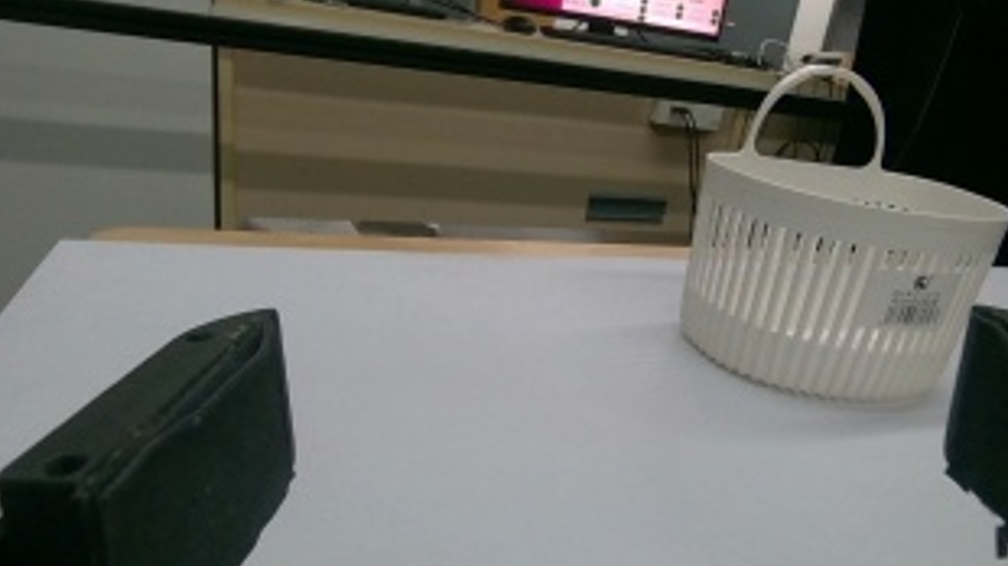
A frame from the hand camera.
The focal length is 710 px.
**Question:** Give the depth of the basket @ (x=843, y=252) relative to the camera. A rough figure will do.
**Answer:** 323 millimeters

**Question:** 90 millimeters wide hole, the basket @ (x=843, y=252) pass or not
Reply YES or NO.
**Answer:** NO

